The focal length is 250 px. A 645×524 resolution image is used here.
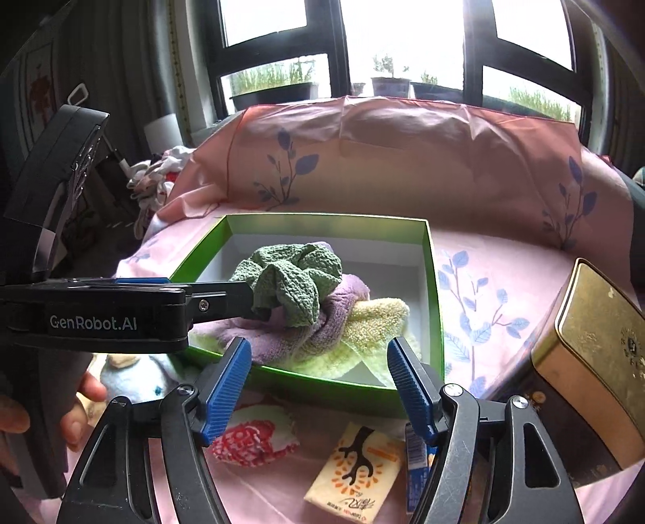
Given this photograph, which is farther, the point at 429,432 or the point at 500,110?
the point at 500,110

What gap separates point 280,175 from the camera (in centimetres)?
49.4

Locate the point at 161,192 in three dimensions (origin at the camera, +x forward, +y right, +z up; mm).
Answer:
(517, -407, 213)

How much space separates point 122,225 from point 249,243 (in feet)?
6.645

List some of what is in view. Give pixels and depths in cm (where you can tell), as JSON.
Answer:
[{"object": "gold tin", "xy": [592, 362]}, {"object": "box", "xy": [435, 307], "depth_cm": 18.6}, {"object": "green cloth", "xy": [294, 282], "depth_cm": 17.2}, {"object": "tissue pack", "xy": [354, 476], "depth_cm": 13.0}]

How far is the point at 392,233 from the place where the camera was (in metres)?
0.285

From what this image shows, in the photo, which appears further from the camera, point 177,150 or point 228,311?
point 177,150

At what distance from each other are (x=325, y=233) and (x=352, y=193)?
0.179 metres

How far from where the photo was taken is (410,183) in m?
0.397

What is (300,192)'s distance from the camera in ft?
1.637

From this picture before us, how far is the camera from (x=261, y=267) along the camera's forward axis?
0.209 metres

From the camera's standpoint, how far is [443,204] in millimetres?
390

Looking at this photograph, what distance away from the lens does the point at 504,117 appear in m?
0.312

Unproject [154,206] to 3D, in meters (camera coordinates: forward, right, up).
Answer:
(0.518, -0.425, 0.180)

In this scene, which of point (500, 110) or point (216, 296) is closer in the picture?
point (216, 296)

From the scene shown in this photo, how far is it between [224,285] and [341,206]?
1.272 ft

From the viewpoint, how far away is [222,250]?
1.080ft

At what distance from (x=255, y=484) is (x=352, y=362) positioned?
0.137 meters
